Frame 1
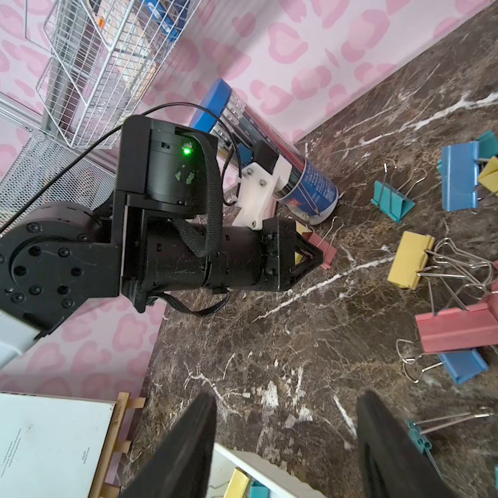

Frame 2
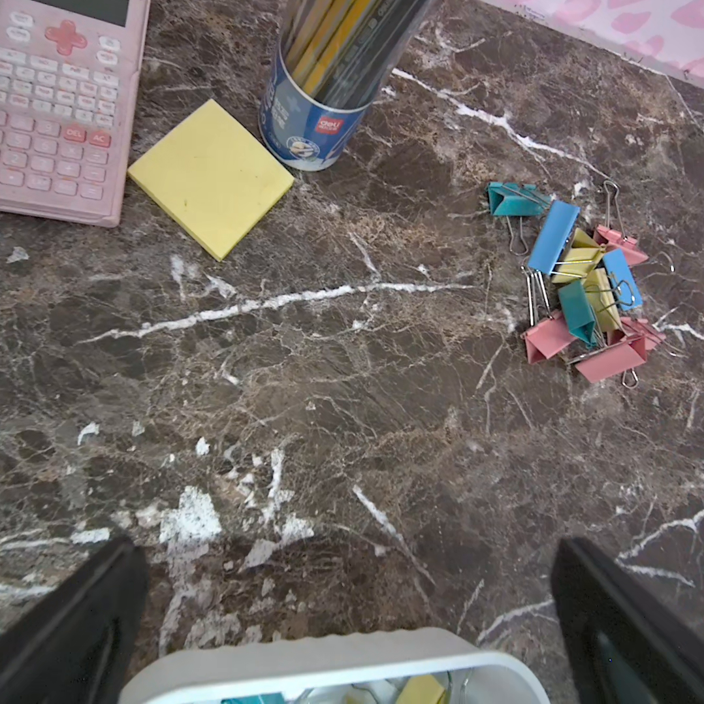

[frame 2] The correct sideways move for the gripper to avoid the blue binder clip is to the left.
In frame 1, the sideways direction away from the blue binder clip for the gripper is left.
